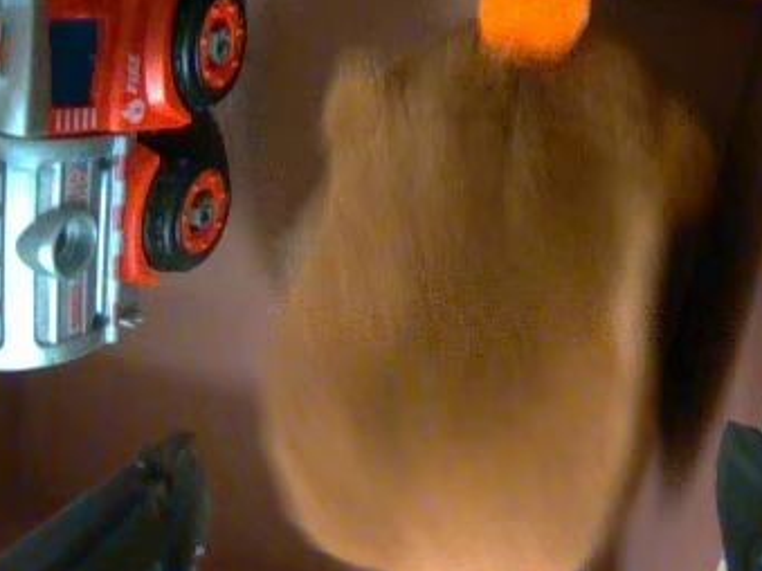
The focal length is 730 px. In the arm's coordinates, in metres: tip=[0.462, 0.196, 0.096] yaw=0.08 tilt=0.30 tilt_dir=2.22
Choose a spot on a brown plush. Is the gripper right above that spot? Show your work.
Brown plush: pixel (459, 385)
Where the gripper would land: (475, 362)
Error right in the picture ≈ -0.002 m
Error up in the picture ≈ -0.005 m
Picture right, in the arm's axes = (cos(yaw), sin(yaw)) = (cos(0.08), sin(0.08)) = (0.997, 0.080)
Picture up, in the arm's axes = (-sin(yaw), cos(yaw)) = (-0.080, 0.997)
Move = error right · picture right + error up · picture up = -0.002 · (0.997, 0.080) + (-0.005) · (-0.080, 0.997) = (-0.002, -0.005) m
Target = tip + move = (0.462, 0.196) + (-0.002, -0.005) = (0.460, 0.191) m
Length of the move = √((-0.002)² + (-0.005)²) = 0.005 m
Lined up (within 0.02 m)? 0.005 < 0.02, so yes
